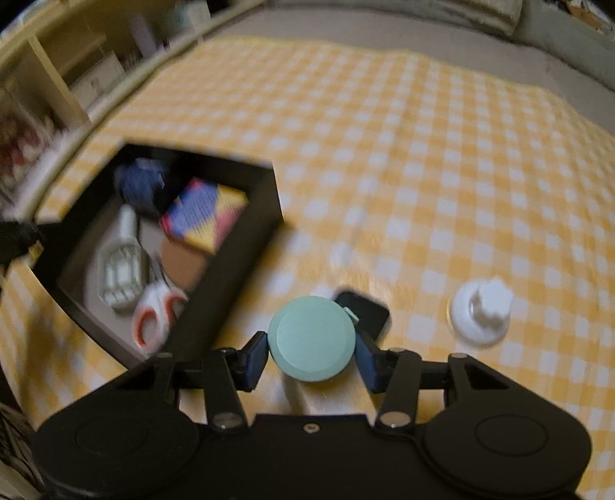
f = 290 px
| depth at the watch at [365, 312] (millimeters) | 204 |
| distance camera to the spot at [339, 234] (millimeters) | 247 |
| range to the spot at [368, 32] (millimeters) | 459 |
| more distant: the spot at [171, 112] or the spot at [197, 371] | spot at [171, 112] |
